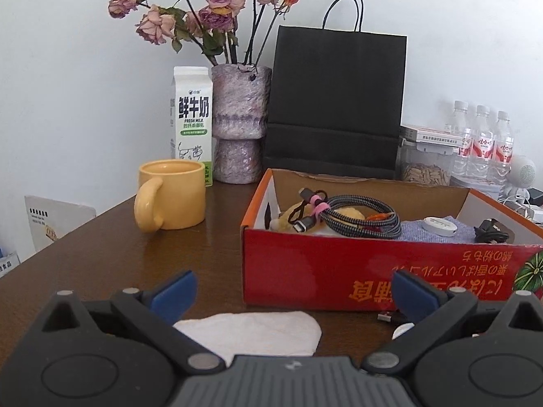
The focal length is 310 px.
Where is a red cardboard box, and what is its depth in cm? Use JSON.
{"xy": [378, 271], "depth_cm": 22.8}
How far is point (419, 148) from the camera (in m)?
0.54
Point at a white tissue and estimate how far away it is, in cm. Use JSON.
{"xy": [255, 333], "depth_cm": 19.9}
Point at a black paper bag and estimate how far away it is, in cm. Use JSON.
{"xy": [337, 100], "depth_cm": 55.3}
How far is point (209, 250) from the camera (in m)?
0.34
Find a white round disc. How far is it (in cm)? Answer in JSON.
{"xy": [440, 225], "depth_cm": 30.6}
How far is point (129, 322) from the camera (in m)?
0.07
